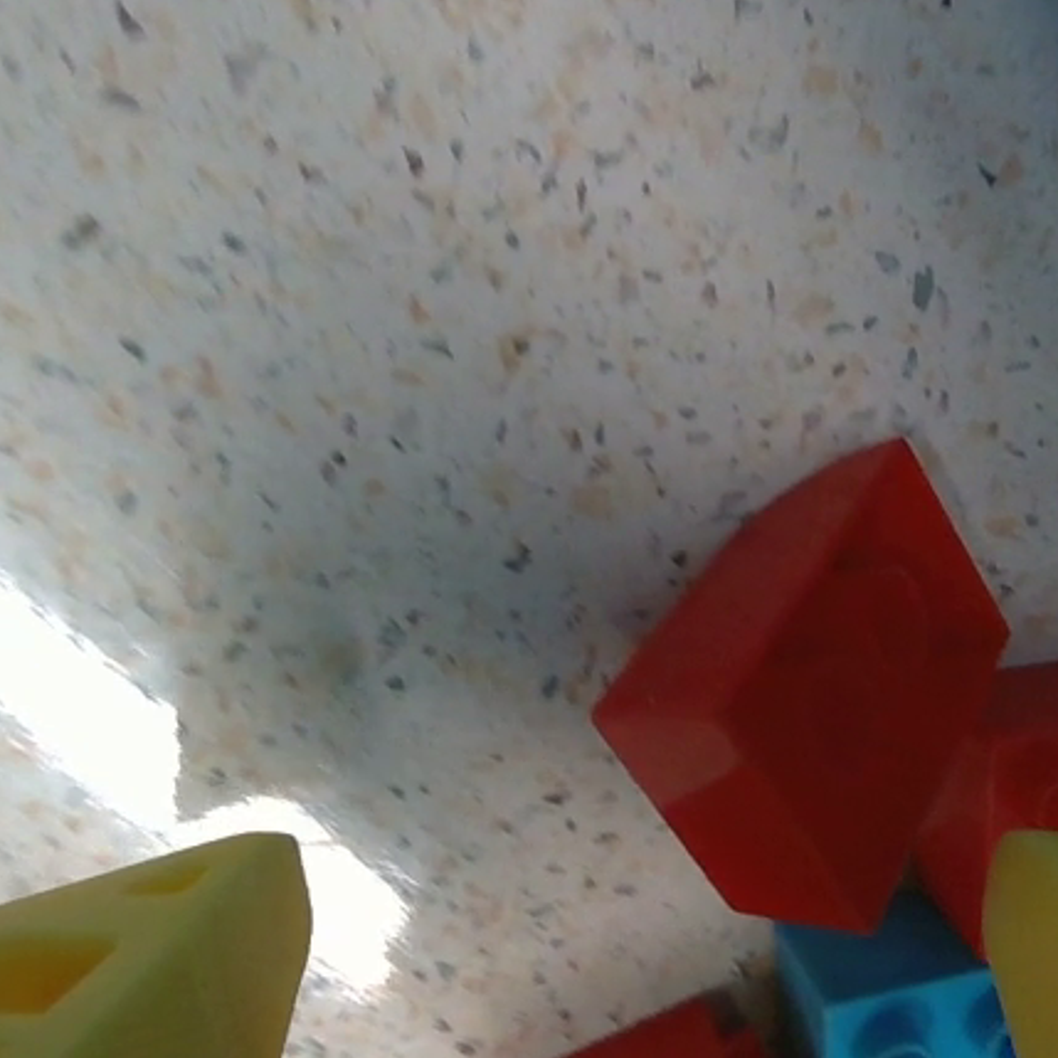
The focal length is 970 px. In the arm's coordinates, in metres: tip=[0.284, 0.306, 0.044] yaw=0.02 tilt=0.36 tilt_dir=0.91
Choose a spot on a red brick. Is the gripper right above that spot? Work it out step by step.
Red brick: at (807, 686)
Where the gripper would land: (584, 743)
Error right in the image: about 0.018 m
Error up in the image: about 0.016 m
Image right, in the arm's axes = (cos(yaw), sin(yaw)) = (cos(0.02), sin(0.02)) = (1.000, 0.020)
Image up, in the arm's axes = (-sin(yaw), cos(yaw)) = (-0.020, 1.000)
Move = error right * image right + error up * image up = 0.018 * (1.000, 0.020) + 0.016 * (-0.020, 1.000) = (0.018, 0.016) m
Target = tip + move = (0.284, 0.306) + (0.018, 0.016) = (0.302, 0.322) m
Distance to move = sqrt(0.018^2 + 0.016^2) = 0.024 m
Lined up (within 0.02 m)? 0.024 >= 0.02, so no
